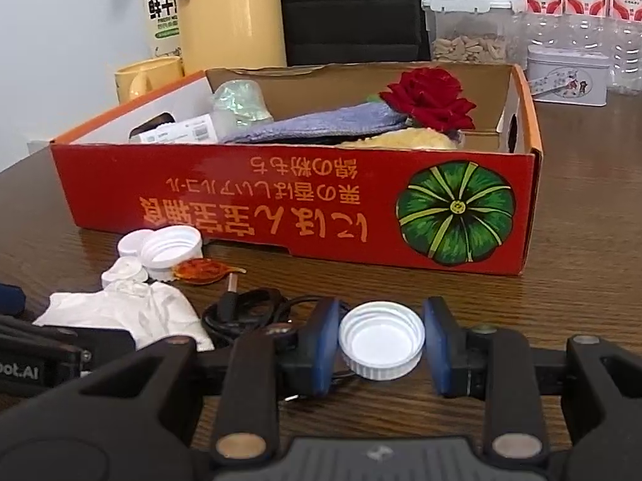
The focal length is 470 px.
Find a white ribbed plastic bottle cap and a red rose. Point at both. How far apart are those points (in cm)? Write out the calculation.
White ribbed plastic bottle cap: pixel (382, 336), depth: about 12.7 cm
Red rose: pixel (424, 93), depth: about 28.2 cm
Gap across the image: about 10.5 cm
Depth gap = 28.2 - 12.7 = 15.5 cm
Total distance = sqrt(gap across the image^2 + depth gap^2) = sqrt(10.5^2 + 15.5^2) = 18.7 cm
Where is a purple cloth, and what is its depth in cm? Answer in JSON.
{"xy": [368, 119], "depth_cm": 31.1}
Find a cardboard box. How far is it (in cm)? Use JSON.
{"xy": [459, 210], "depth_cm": 23.2}
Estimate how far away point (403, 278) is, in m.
0.249
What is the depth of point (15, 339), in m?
0.113
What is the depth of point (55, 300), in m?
0.218
